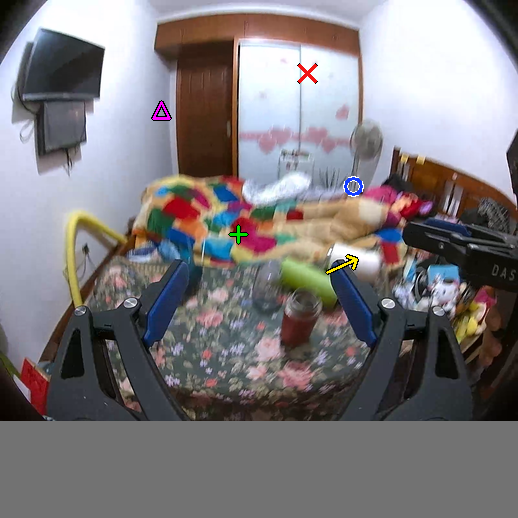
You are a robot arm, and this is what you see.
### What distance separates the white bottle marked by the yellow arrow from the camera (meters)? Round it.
0.43m, roughly.

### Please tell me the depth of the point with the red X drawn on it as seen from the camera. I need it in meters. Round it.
It's 1.87m away.

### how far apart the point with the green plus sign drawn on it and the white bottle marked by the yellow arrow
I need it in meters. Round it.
0.52m or so.

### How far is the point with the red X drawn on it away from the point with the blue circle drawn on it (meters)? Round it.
Estimated: 1.45m.

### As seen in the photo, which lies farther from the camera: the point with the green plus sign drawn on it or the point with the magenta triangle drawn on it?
The farther one is the point with the magenta triangle drawn on it.

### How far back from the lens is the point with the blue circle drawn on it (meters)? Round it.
It's roughly 2.18m from the lens.

